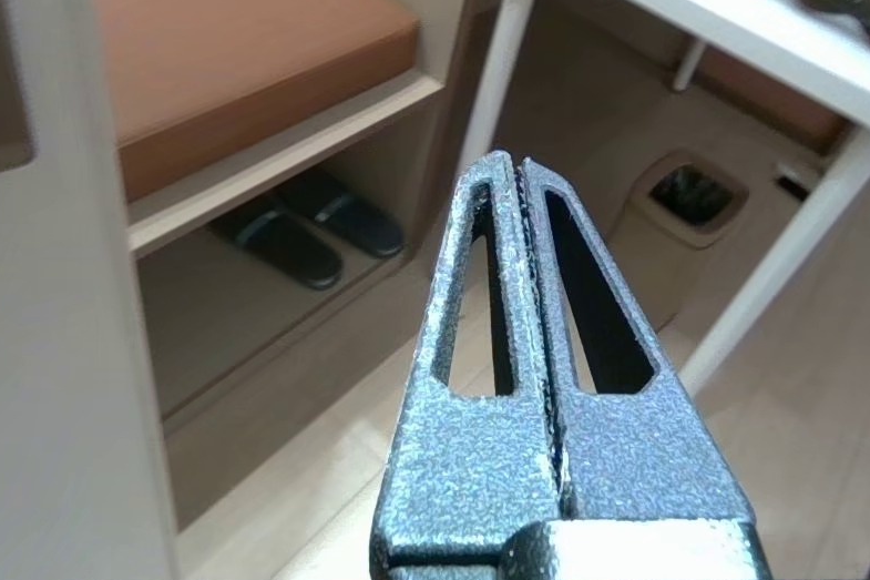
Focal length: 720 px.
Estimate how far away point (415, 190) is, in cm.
122.8
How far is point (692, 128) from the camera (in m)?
1.91
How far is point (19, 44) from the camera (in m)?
0.24
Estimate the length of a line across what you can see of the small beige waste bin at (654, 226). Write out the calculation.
True span ≈ 15.6 cm
Edge pixels: (624, 206), (705, 259)
Apparent span = sqrt((705 - 624)^2 + (259 - 206)^2) = 97 px
